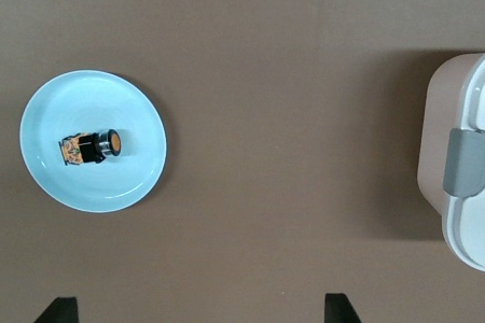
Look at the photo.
[request] What move in the plane normal to the approach direction makes the tool tip face the light blue plate @ (82, 101) head-on? A rough figure will do.
[reply] 179 mm to the left / 87 mm up
[request] The light blue plate @ (82, 101) — depth? A rough figure will do.
[reply] approx. 530 mm
